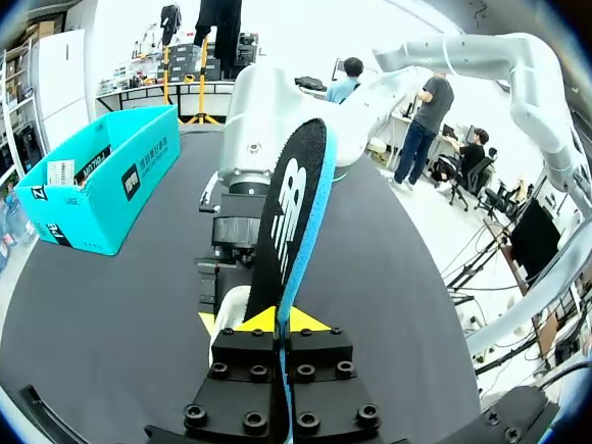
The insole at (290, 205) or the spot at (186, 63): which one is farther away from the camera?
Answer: the spot at (186, 63)
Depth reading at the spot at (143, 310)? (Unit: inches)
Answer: 9.4 inches
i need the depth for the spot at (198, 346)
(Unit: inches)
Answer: 9.0 inches
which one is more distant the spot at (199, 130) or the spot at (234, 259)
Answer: the spot at (199, 130)
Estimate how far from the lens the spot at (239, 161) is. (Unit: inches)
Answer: 9.1 inches
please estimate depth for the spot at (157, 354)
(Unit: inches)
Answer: 7.9 inches
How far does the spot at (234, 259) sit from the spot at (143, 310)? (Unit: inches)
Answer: 6.7 inches
